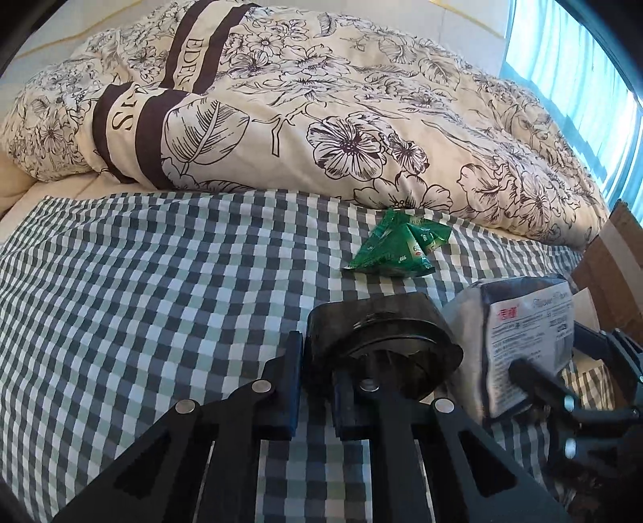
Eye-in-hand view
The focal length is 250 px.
the point at x=343, y=189 depth estimate (cm): 20.7
the point at x=134, y=325 distance from the point at x=285, y=479 (cm): 12.8
Euclidean distance the point at x=377, y=266 to the point at x=343, y=189 (cm): 7.9
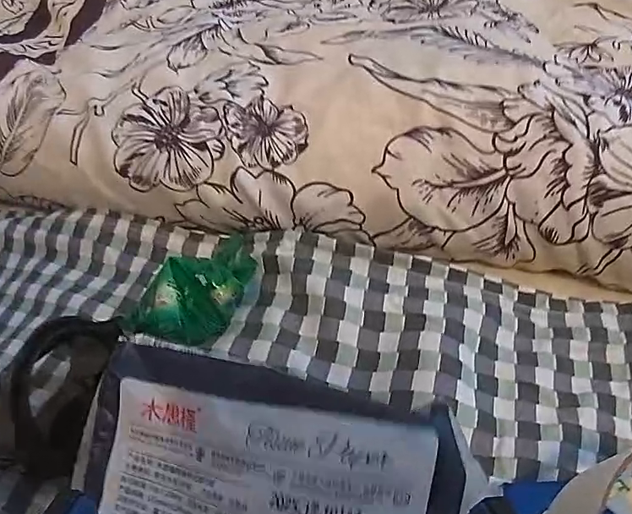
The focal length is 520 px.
the point at x=502, y=107 depth estimate (cm): 25.1
the point at x=502, y=107 distance from the point at x=572, y=483 (cm): 18.6
Euclidean distance the point at x=183, y=420 to the point at x=197, y=438 (cm): 0.7
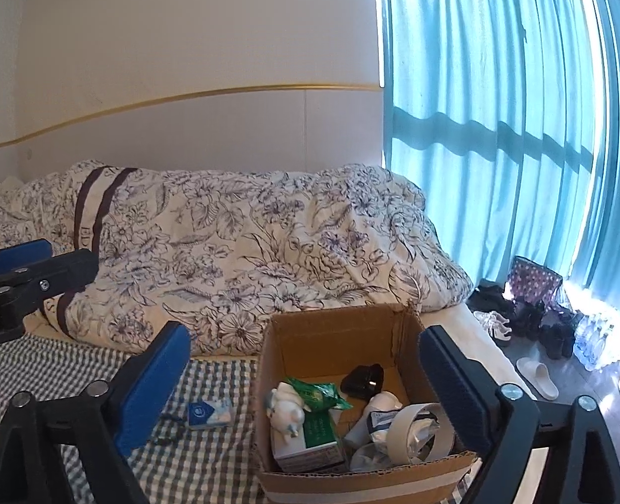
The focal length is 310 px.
the point at x=148, y=147 depth estimate (cm): 120.1
the point at x=286, y=127 distance from the point at x=391, y=33 (cm): 65.9
Euclidean distance the point at x=64, y=152 to the point at x=306, y=90 (cm): 128.0
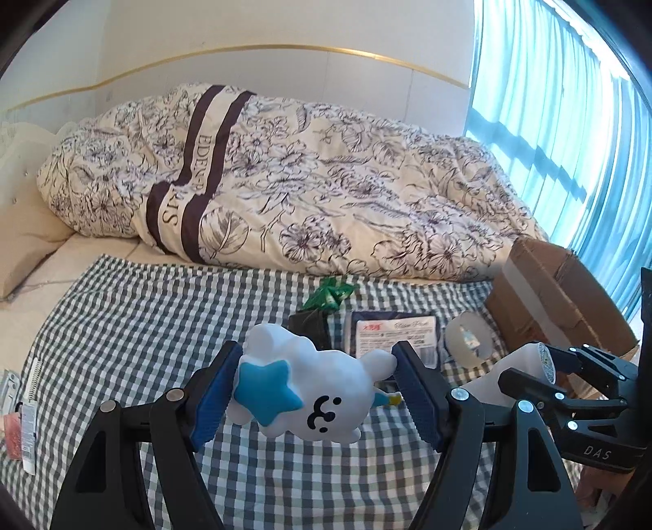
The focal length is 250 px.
the point at x=128, y=314 depth estimate (cm): 31.4
the point at x=128, y=314 distance from the point at x=196, y=352 (cm): 14.6
Euclidean distance the point at x=414, y=215 to the point at x=381, y=266 (cm): 14.4
